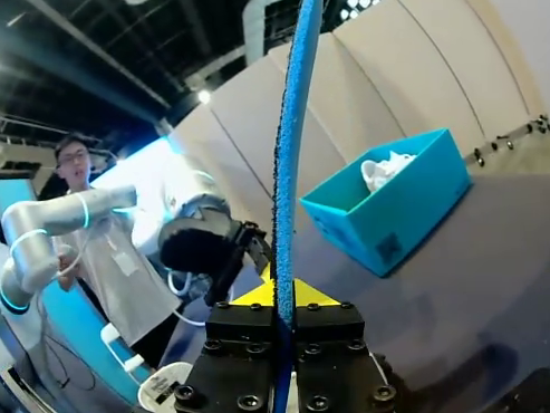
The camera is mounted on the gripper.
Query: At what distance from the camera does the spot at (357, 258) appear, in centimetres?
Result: 46.3cm
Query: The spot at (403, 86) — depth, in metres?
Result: 1.767m
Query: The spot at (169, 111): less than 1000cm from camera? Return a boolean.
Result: true
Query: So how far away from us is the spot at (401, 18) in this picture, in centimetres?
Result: 144.6cm
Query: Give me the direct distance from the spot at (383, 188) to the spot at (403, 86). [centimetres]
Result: 206.0cm
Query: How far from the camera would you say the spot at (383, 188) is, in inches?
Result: 14.0in
